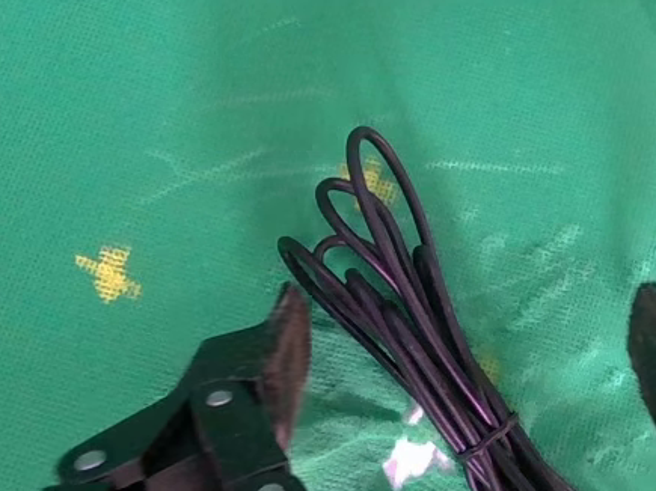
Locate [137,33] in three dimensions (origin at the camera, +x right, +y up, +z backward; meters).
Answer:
(-0.047, 0.054, -0.178)

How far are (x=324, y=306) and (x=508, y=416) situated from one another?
0.051m

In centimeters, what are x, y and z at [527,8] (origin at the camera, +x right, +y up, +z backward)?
(5.5, 6.5, -17.8)

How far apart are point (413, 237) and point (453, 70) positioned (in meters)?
0.047

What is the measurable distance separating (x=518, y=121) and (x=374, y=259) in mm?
56

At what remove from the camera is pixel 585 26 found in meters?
0.177

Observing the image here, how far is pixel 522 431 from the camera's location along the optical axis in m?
0.149

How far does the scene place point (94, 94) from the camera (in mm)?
176

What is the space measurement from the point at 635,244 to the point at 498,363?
0.163ft

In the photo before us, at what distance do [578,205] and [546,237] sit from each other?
1.3cm

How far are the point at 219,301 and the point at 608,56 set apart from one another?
124 mm

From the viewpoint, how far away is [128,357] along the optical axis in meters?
0.165

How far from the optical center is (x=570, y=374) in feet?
0.517

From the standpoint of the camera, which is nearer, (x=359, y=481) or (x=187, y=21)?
(x=359, y=481)

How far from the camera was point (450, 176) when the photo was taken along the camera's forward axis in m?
0.172

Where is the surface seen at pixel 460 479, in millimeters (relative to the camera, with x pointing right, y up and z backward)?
(32, -56, -151)

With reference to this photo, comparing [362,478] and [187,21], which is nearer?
[362,478]

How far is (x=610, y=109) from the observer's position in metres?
0.173

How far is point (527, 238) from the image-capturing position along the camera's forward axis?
0.542 ft

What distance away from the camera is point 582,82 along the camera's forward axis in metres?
0.174
